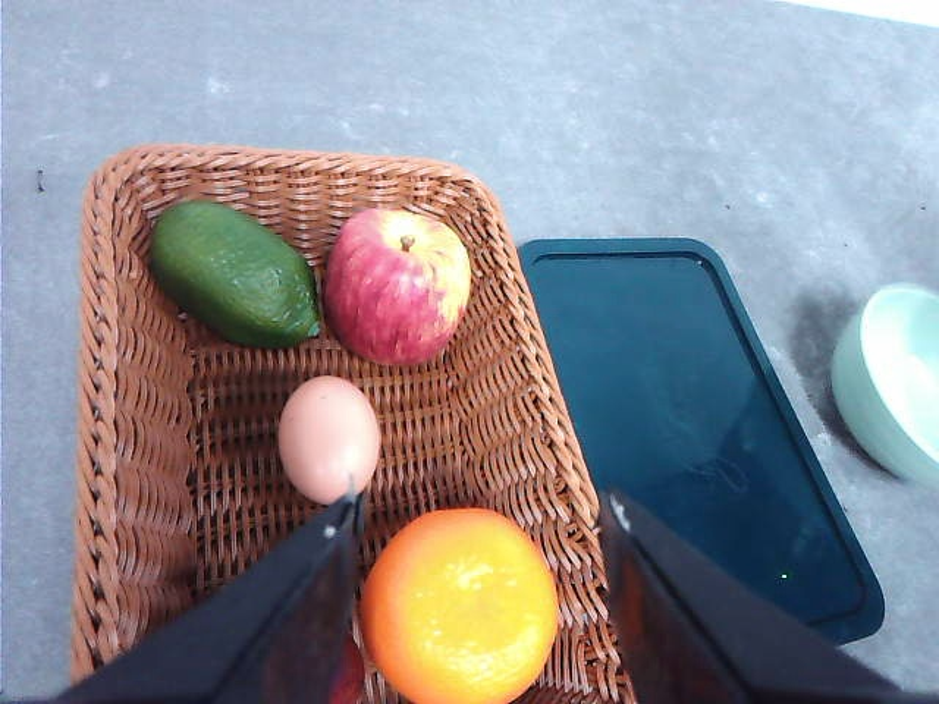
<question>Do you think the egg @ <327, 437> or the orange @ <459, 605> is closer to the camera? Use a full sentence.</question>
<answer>Between the egg @ <327, 437> and the orange @ <459, 605>, the one that comes first in depth is the orange.</answer>
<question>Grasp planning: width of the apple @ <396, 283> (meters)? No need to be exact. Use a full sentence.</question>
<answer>The real-world width of the apple @ <396, 283> is close to 0.07 metres.</answer>
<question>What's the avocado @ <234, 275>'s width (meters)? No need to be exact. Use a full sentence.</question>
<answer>To grasp the avocado @ <234, 275>, the gripper must open about 0.05 metres.</answer>
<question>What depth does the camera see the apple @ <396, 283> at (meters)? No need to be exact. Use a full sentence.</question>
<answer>In camera coordinates, the apple @ <396, 283> has a depth of 0.30 metres.</answer>
